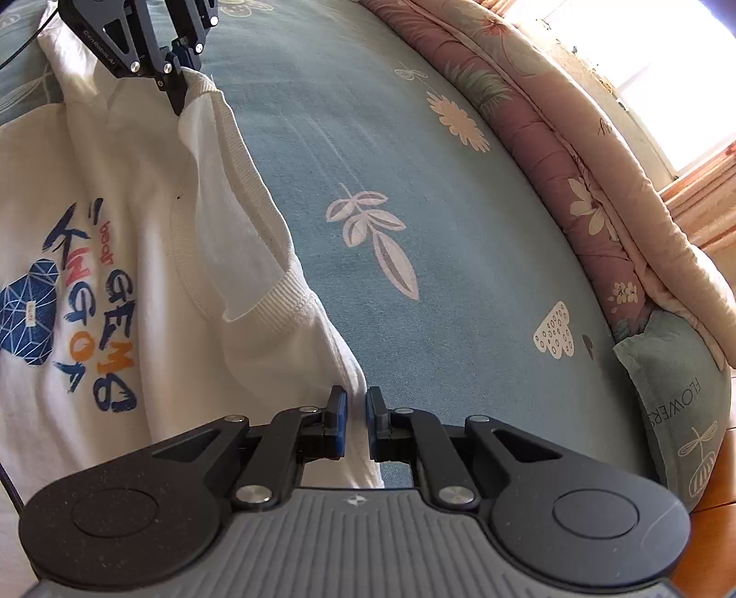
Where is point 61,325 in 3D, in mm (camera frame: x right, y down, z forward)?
(-171, 6, 144)

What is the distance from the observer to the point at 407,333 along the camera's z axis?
270 mm

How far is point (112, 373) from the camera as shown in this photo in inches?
6.01

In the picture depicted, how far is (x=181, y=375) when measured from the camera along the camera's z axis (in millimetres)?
148

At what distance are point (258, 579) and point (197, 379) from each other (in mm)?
130

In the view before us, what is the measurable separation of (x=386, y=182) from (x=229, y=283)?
9.72 inches

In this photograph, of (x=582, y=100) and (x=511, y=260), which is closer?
(x=511, y=260)

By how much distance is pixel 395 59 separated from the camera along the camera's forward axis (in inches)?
21.19

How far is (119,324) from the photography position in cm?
16.3

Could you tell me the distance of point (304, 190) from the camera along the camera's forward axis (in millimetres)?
280

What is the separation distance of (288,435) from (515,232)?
0.47m

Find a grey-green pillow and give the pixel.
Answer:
(681, 391)

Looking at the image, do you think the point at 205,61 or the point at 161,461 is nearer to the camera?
the point at 161,461

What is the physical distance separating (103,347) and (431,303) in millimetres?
254

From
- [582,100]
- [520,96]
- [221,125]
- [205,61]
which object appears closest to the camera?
[221,125]

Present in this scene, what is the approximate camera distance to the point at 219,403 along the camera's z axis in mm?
150

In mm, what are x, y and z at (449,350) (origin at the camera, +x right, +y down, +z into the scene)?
(80, 30, 285)

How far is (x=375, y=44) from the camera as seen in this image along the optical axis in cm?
52.7
